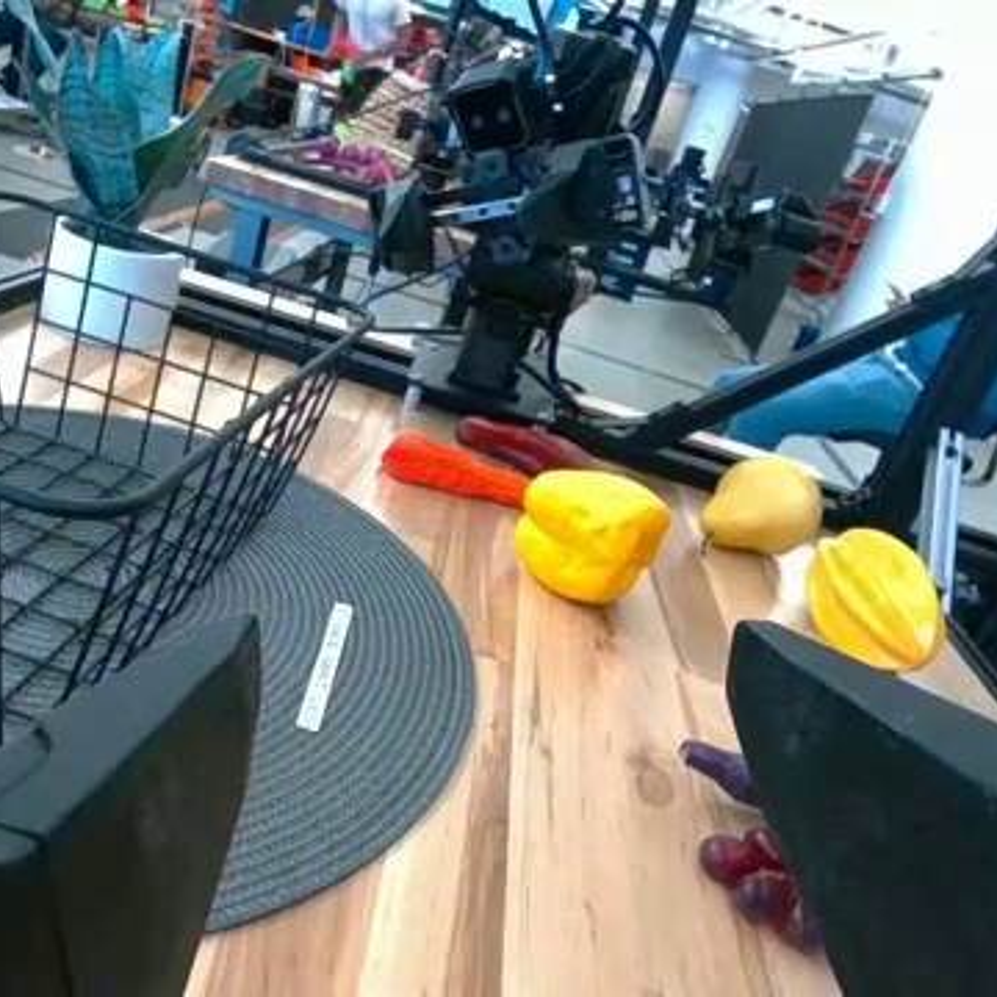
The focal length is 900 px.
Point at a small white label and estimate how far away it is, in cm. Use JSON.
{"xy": [325, 668], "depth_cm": 39.0}
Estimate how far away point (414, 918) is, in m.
0.290
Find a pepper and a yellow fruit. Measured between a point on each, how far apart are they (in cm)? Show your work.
Pepper: at (596, 522), depth ≈ 49.0 cm
Yellow fruit: at (762, 513), depth ≈ 62.8 cm
Difference in the image plane ≈ 14.2 cm
Depth difference = 62.8 - 49.0 = 13.8 cm
Straight-line distance = √(difference in the image plane² + depth difference²) = √(14.2² + 13.8²) = 19.8 cm
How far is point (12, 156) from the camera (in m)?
4.623
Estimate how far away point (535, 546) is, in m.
0.518
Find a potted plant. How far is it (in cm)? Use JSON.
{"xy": [103, 109], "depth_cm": 59.3}
